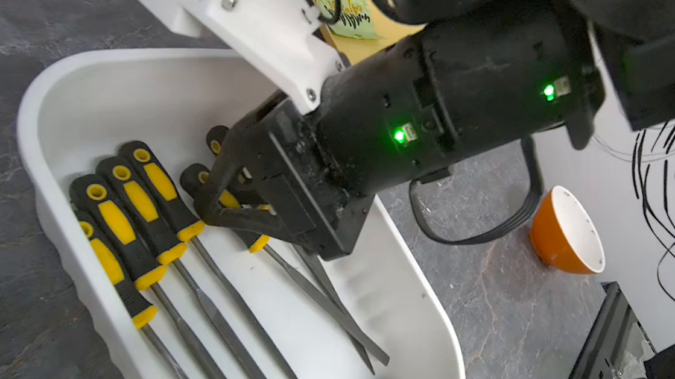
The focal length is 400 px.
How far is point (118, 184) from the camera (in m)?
0.212
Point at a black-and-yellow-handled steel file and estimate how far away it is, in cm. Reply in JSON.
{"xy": [92, 197], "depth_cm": 20.1}
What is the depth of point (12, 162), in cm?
20.1
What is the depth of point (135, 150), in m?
0.229
